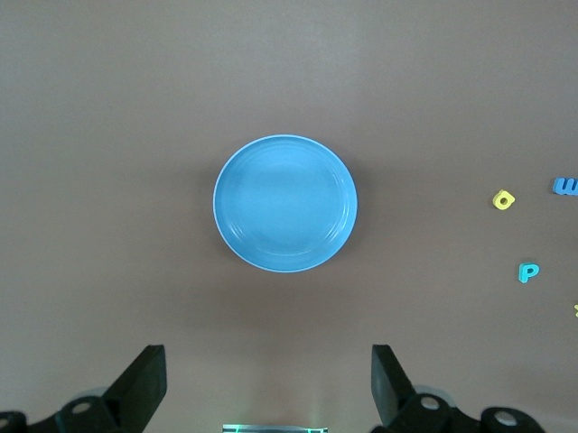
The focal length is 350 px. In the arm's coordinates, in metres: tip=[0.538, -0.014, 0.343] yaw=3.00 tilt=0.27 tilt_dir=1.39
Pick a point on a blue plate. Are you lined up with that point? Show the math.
Blue plate: pixel (285, 198)
Where the gripper would land: (286, 178)
Error right in the picture: about -0.002 m
Error up in the picture: about -0.028 m
Picture right, in the arm's axes = (cos(yaw), sin(yaw)) = (cos(3.00), sin(3.00)) = (-0.990, 0.141)
Picture up, in the arm's axes = (-sin(yaw), cos(yaw)) = (-0.141, -0.990)
Move = error right * picture right + error up * picture up = -0.002 * (-0.990, 0.141) + (-0.028) * (-0.141, -0.990) = (0.006, 0.027) m
Goal = tip + move = (0.538, -0.014) + (0.006, 0.027) = (0.544, 0.013) m
Length of the move = sqrt(0.006^2 + 0.027^2) = 0.028 m
Lined up (within 0.02 m)? 0.028 >= 0.02, so no
